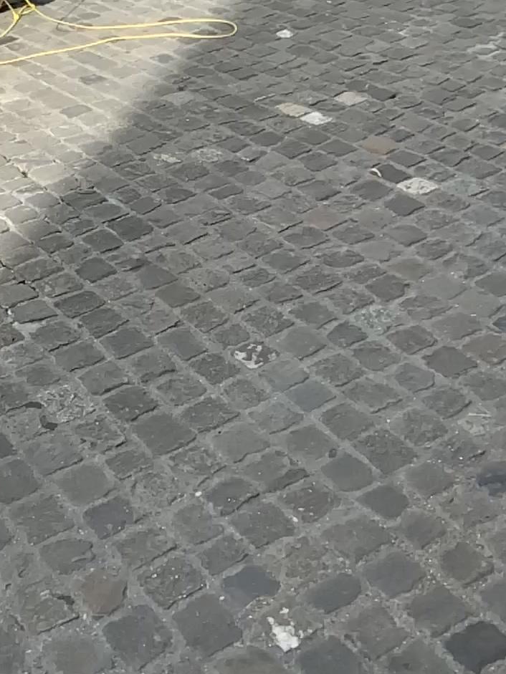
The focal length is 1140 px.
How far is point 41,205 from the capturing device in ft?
9.90

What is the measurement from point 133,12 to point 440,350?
95.1 inches

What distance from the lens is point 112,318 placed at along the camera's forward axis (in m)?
2.57

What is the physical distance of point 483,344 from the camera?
8.24 ft

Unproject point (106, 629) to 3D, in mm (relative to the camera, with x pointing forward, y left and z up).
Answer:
(1851, 236, -470)

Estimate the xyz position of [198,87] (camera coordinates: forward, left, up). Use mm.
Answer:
(3696, 178, 817)

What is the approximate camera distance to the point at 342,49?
398 centimetres

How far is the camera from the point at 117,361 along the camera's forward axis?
96.0 inches

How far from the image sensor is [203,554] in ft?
6.54

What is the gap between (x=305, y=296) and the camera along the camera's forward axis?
2.66 metres

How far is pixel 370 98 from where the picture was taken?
3.61m

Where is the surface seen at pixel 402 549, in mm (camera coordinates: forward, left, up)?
(2018, -255, -364)

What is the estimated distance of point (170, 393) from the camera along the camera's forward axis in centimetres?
235

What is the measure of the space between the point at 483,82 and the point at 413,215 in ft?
3.14
